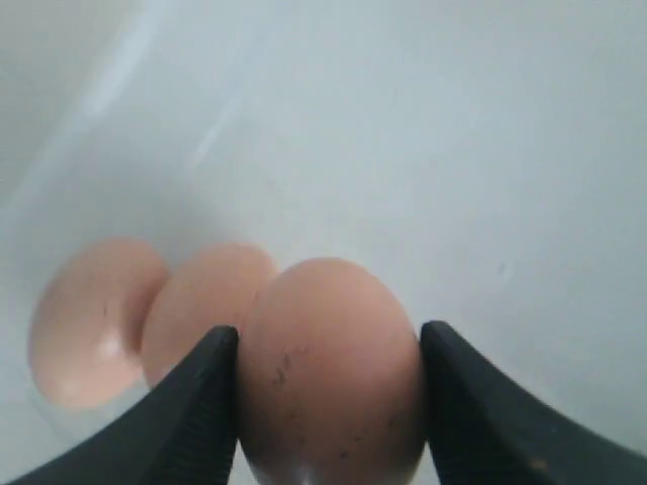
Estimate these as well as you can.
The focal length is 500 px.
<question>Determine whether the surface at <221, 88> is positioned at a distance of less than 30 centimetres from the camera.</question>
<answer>yes</answer>
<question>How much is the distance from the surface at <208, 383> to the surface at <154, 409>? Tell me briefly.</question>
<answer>It's about 1.2 centimetres.</answer>
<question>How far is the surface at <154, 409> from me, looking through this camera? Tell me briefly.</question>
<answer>Around 8.2 centimetres.</answer>
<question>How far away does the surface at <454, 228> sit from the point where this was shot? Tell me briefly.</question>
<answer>The depth is 18.5 centimetres.</answer>
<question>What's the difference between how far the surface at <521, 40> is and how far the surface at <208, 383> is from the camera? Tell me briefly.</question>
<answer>About 9.6 centimetres.</answer>
